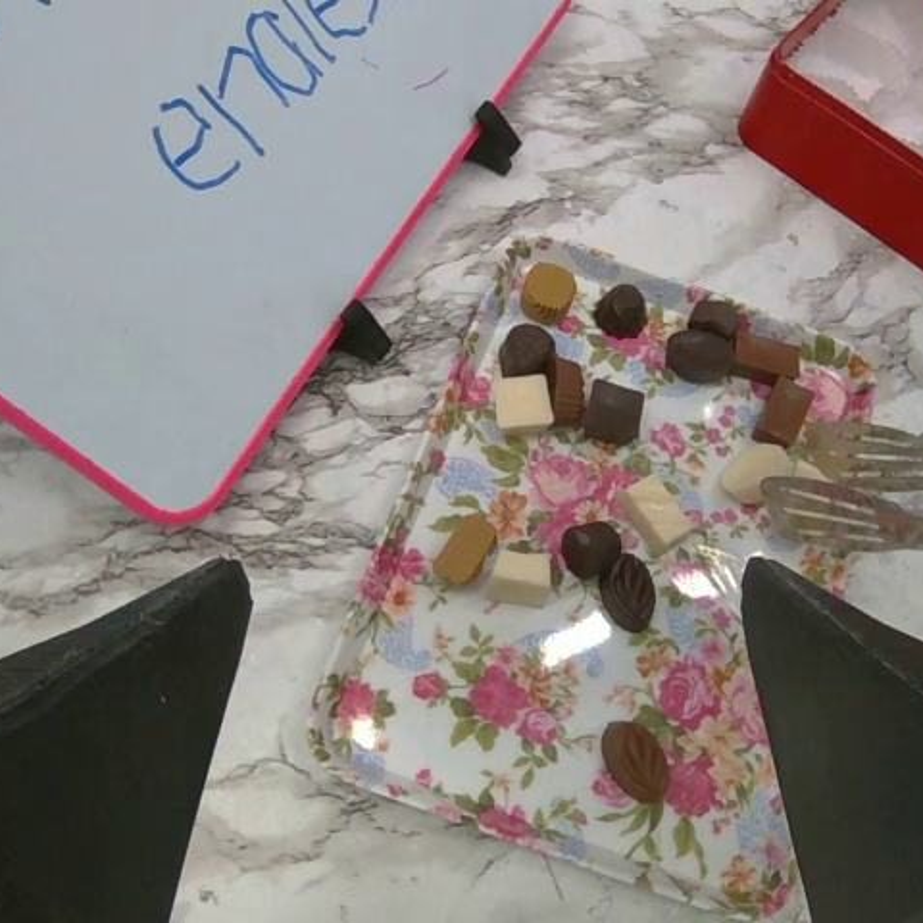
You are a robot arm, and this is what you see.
Input: Euclidean distance, fingertips → the chocolate at (697, 354) (centimetres)?
Output: 30.7
Input: Operator check: the flowery tray at (472, 697) left or right of TCP?
Output: left
Input: Does the red box at (804, 133) lie closer than 100 centimetres to the tips of the claw? Answer yes or no.
Output: Yes
Input: Estimate the straight-line distance from the gripper tips to the pink-framed whiteboard at (91, 191). [centimetres]
Output: 25.9
